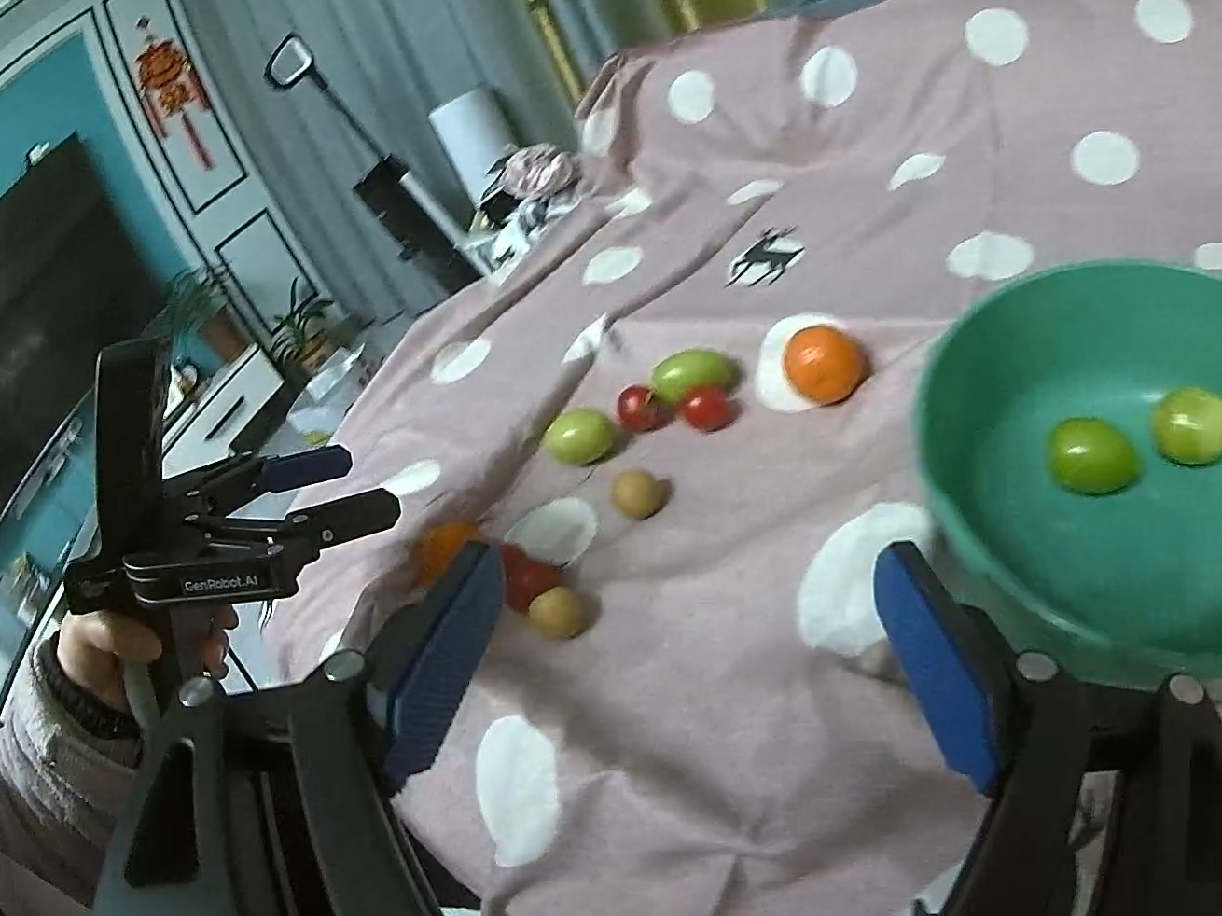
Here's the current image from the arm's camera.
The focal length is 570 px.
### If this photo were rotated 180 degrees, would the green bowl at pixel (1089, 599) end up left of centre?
yes

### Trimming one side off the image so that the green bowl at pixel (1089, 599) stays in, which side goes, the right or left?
left

